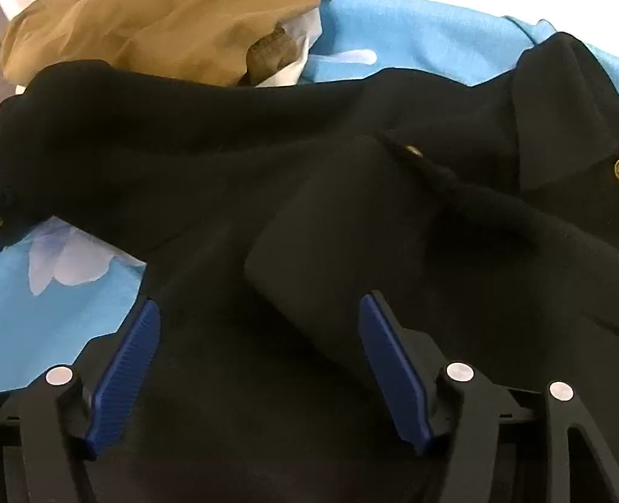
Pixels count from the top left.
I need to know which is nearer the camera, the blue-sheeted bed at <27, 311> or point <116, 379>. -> Of the blue-sheeted bed at <27, 311> and point <116, 379>, the one in front from the camera's view is point <116, 379>.
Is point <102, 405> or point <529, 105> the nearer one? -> Between point <102, 405> and point <529, 105>, the one closer to the camera is point <102, 405>.
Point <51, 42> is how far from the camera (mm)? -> Point <51, 42> is at a depth of 248 millimetres.
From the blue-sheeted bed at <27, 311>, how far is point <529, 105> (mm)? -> Straight-line distance, the blue-sheeted bed at <27, 311> to point <529, 105>: 380 millimetres.
